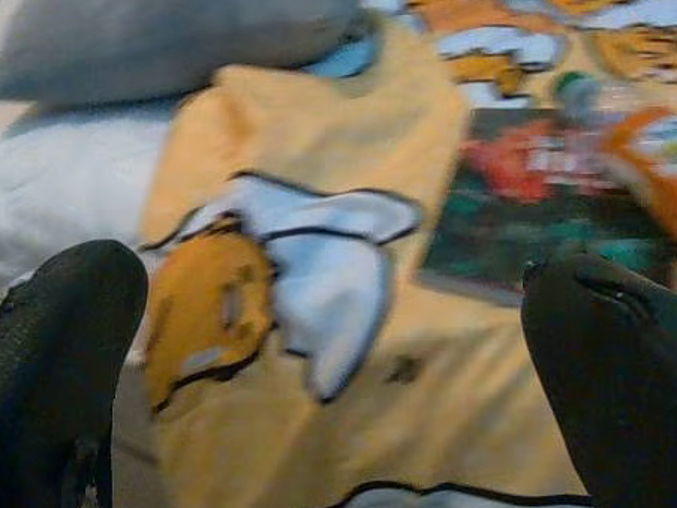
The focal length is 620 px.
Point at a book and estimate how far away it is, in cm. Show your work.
Position in the image: (532, 197)
Opposite edges: (449, 184), (673, 261)
Apparent span = √((673 - 449)² + (261 - 184)²) = 237 px
Physical span ≈ 14.3 cm
Distance from the camera = focal length × physical span / apparent span = 620 × 14.3 / 237 = 37.4 cm
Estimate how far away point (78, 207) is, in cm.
56.2
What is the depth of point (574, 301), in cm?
8.6
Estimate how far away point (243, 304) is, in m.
0.420
